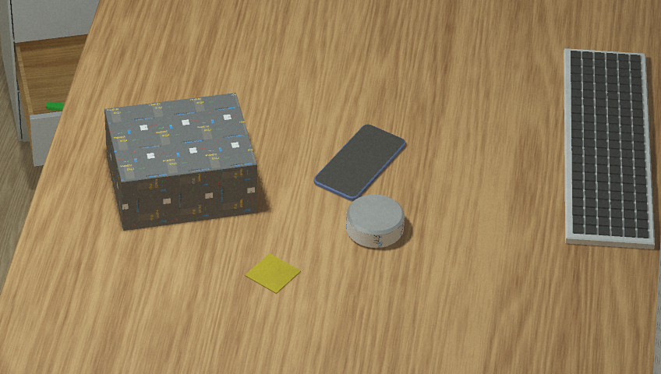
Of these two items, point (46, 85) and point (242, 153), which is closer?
point (242, 153)

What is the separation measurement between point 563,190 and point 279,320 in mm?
507

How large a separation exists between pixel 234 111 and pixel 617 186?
0.584 m

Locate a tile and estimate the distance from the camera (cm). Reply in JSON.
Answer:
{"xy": [273, 273], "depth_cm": 341.1}

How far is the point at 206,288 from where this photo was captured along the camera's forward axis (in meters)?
3.388

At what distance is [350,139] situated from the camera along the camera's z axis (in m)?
3.615

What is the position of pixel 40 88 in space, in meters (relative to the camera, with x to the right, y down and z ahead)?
(-0.587, -0.200, 4.804)

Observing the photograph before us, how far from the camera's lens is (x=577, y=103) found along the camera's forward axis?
3.679 meters

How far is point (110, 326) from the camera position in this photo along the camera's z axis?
3.329 metres

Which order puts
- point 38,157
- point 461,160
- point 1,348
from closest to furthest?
point 1,348 → point 461,160 → point 38,157

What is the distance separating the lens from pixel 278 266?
11.223 ft

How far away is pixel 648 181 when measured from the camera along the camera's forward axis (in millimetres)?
3558

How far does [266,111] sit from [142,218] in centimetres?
31.9

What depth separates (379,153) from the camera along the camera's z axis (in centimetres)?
359.4

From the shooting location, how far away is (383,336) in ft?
10.925

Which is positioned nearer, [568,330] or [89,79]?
[568,330]

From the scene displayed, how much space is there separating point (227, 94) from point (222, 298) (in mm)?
343

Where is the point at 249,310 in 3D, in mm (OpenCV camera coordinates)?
(-115, 175, 3359)

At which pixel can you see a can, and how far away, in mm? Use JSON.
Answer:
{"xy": [375, 220], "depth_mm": 3449}
